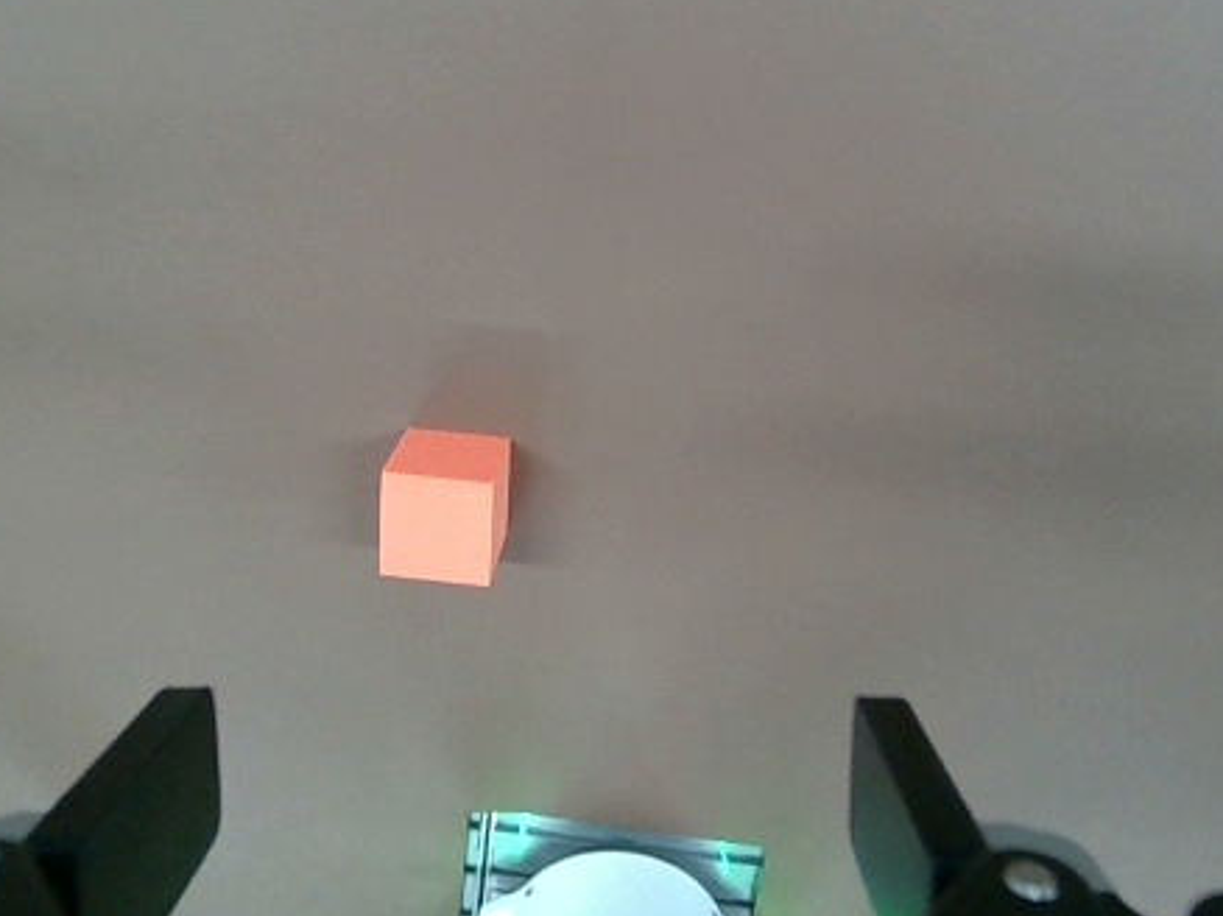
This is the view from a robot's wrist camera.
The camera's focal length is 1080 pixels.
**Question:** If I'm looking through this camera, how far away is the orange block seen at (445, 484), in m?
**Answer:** ~0.564m

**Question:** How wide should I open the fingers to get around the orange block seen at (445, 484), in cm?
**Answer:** ~6.7cm

